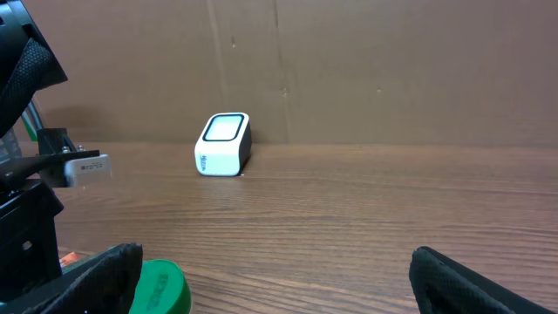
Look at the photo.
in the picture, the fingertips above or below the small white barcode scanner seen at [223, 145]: Below.
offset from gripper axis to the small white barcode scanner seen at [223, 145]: 10 centimeters to the left, 13 centimeters down.
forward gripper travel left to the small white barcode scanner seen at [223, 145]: 41 centimeters.
